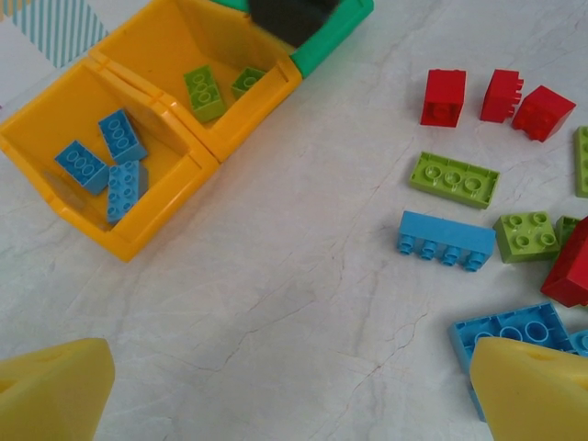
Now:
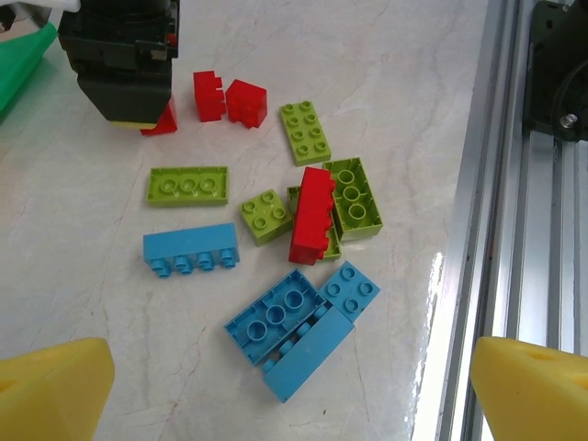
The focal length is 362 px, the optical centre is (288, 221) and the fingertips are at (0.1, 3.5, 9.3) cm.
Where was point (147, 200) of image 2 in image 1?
[409, 179]
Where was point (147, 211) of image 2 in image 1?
[402, 189]
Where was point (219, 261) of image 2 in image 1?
[464, 260]
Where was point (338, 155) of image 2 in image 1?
out of view
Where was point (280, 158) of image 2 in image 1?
[559, 182]
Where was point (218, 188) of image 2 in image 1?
[481, 191]
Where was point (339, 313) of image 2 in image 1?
out of view
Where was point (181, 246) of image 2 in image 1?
[437, 234]
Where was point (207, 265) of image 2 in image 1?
[451, 259]
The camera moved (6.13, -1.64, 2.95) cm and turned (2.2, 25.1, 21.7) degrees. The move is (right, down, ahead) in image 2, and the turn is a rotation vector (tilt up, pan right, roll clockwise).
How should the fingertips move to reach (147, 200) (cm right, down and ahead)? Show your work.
In image 1: (409, 179)
Lens distortion: small
With the camera's turn undone = (409, 179) rotated by (-2.2, -25.1, -21.7) degrees = (229, 184)
Disparity in x = 229 - 147 = 82 px
Pixels from centre = 229 - 288 = -59 px
Depth = (focal length * move right - pixels from centre * move ahead) / disparity = (362 * 6.13 - (-59) * 2.95) / 82 = (2219.06 - (-174.05)) / 82 = 2393.11 / 82 = 29.2 cm
Right of the camera = (x - centre x) * depth / focal length = (147 - 288) * 29.2 / 362 = -11.4 cm
Down from the camera = (y - centre y) * depth / focal length = (200 - 221) * 29.2 / 362 = -1.7 cm
Offset = (right, down, depth) - fingertips = (-11.4, -1.7, 29.2) - (0.1, 3.5, 9.3) = (-11.5, -5.2, 19.9) cm
Between the fingers? no
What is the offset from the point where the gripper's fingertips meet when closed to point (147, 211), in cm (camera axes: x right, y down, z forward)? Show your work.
In image 1: (402, 189)
Lens distortion: small
With the camera's turn undone = (402, 189) rotated by (-2.2, -25.1, -21.7) degrees = (227, 195)
Disparity in x = 227 - 147 = 80 px
Pixels from centre = 227 - 288 = -61 px
Depth = (focal length * move right - pixels from centre * move ahead) / disparity = (362 * 6.13 - (-61) * 2.95) / 80 = (2219.06 - (-179.95)) / 80 = 2399.01 / 80 = 30.0 cm
Right of the camera = (x - centre x) * depth / focal length = (147 - 288) * 30.0 / 362 = -11.7 cm
Down from the camera = (y - centre y) * depth / focal length = (211 - 221) * 30.0 / 362 = -0.8 cm
Offset = (right, down, depth) - fingertips = (-11.7, -0.8, 30.0) - (0.1, 3.5, 9.3) = (-11.8, -4.3, 20.7) cm
Between the fingers? no
